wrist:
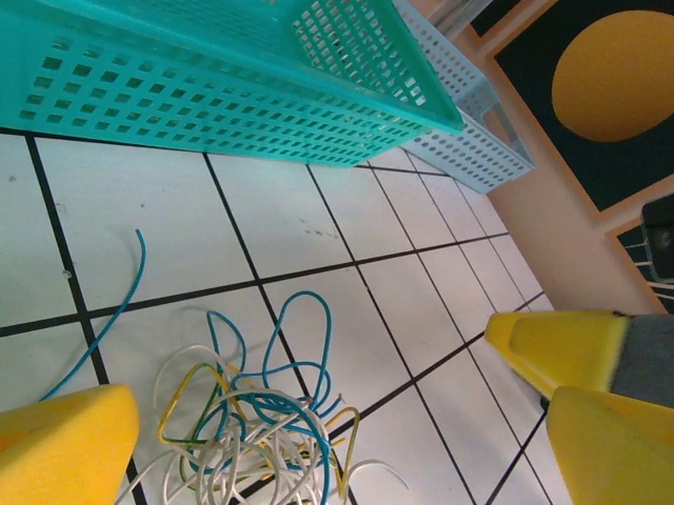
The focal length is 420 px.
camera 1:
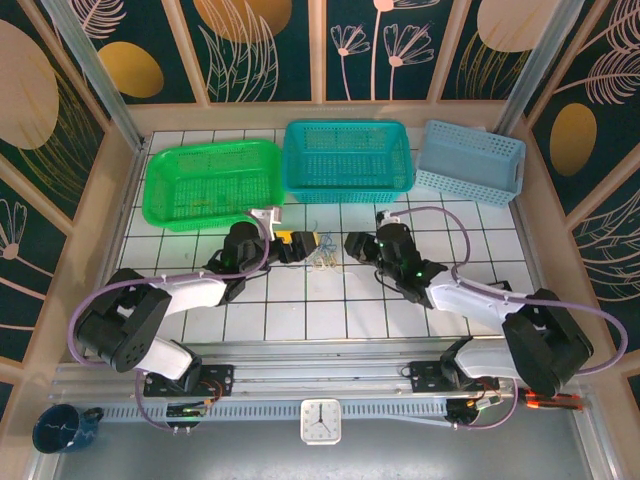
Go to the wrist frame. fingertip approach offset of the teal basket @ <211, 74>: 14.1 cm
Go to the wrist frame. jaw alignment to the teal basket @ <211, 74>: Left: 6.0 cm; up: 6.2 cm
